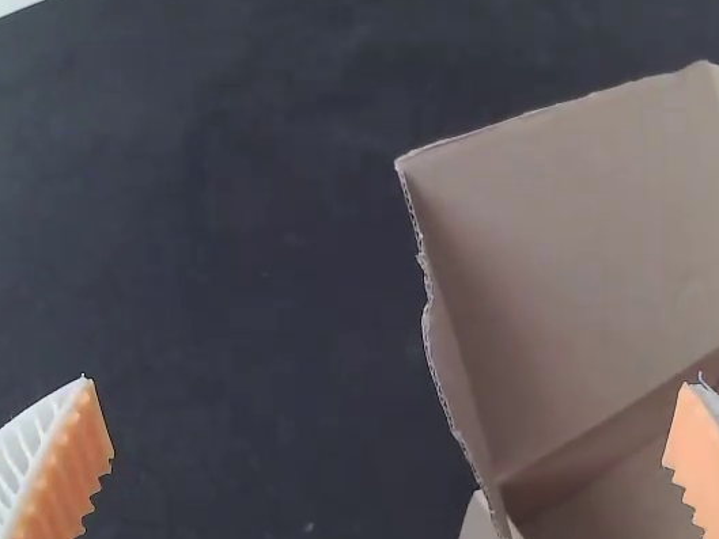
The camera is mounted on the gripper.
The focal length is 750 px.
Find the cardboard box. Give the pixel, then the depth in inches. Write skip for anything that's not in the picture.
<579, 251>, 11 in

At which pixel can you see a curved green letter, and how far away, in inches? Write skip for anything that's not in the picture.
skip

